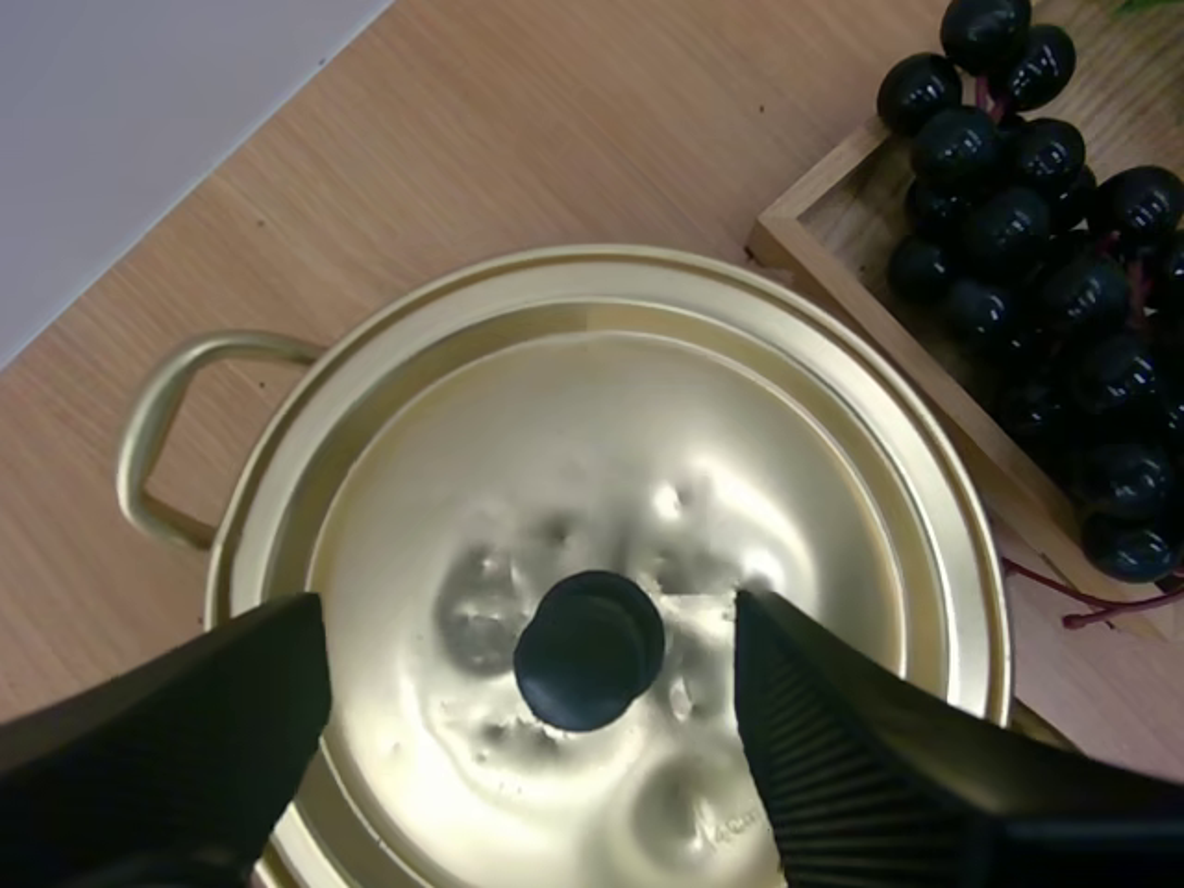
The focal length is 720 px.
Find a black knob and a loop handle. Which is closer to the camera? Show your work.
Black knob: pixel (589, 648), depth ≈ 12.5 cm
Loop handle: pixel (158, 435), depth ≈ 14.9 cm
Depths: 12.5 < 14.9
Closer to the camera: black knob
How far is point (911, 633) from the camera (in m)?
0.149
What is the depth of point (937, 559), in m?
0.149
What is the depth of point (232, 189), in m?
0.246
